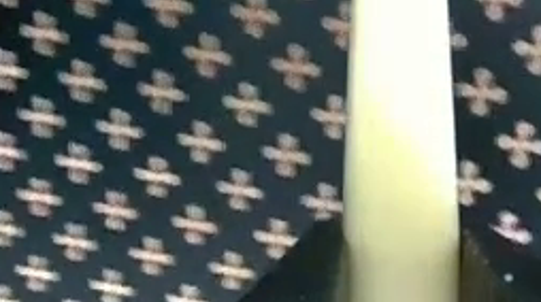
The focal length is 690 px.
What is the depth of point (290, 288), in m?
0.08
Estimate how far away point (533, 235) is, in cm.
12.0
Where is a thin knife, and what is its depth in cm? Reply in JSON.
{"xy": [403, 64], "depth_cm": 10.4}
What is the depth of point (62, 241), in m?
0.14
